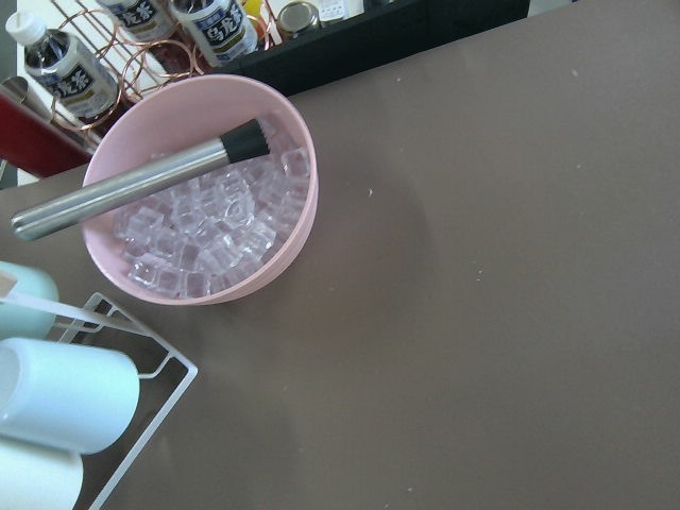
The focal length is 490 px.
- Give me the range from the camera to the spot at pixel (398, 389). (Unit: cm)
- Estimated at 40.3cm.
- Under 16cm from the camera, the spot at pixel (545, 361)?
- no
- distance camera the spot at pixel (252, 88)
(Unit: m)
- Approximately 0.398m.
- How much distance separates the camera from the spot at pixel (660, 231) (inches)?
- Roughly 15.6in from the viewpoint.
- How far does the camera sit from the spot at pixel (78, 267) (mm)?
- Roughly 501mm from the viewpoint.
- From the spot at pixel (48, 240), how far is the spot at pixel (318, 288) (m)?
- It's about 0.301m.
